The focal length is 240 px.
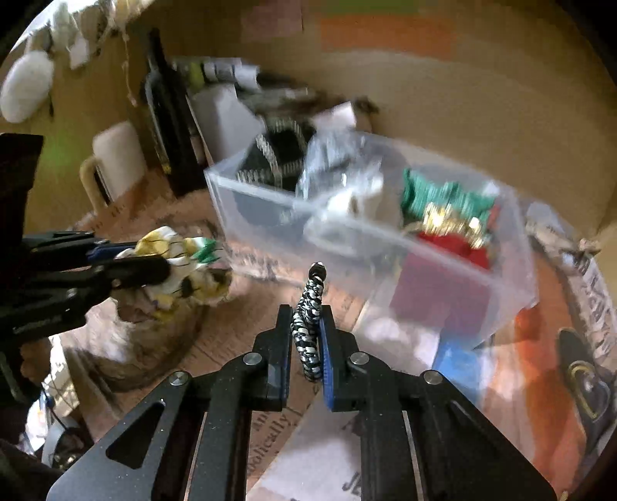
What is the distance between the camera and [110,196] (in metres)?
0.287

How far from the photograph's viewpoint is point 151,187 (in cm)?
32.9

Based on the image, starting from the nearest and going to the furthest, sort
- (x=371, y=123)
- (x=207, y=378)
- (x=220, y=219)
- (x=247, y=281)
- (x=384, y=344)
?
(x=207, y=378), (x=384, y=344), (x=247, y=281), (x=220, y=219), (x=371, y=123)

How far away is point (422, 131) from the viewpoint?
0.279 meters

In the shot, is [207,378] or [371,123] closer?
[207,378]

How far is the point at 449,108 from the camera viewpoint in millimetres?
231

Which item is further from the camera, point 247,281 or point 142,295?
point 247,281

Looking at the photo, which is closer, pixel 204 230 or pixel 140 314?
pixel 140 314

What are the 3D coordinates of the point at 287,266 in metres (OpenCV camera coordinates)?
(-0.013, 0.010, 0.201)

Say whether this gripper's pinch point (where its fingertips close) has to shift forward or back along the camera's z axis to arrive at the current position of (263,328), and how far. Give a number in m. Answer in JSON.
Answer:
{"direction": "forward", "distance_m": 0.031}

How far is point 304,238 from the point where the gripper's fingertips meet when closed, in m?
0.061

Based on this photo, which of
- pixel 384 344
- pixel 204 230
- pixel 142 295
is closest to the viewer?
pixel 142 295

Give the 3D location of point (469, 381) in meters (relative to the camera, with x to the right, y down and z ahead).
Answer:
(0.113, 0.086, 0.115)

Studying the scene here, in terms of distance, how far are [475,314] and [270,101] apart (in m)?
0.318

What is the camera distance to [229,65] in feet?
0.784

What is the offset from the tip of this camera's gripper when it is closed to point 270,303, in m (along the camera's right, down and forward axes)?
(-0.025, 0.000, 0.048)

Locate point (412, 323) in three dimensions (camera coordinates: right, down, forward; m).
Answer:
(0.079, 0.050, 0.153)

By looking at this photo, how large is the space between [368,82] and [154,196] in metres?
0.384

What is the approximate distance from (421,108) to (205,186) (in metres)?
0.338

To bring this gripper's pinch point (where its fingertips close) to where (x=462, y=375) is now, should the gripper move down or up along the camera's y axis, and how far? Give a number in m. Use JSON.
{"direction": "down", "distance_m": 0.046}

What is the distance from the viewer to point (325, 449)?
9.7 centimetres

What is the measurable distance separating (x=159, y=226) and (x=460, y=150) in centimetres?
42.3

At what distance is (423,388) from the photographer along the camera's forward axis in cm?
6.1

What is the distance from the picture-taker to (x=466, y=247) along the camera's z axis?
0.144 m

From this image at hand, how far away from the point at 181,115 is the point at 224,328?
287 mm

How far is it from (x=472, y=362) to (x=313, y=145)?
0.218 meters

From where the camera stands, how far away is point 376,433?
0.149 feet
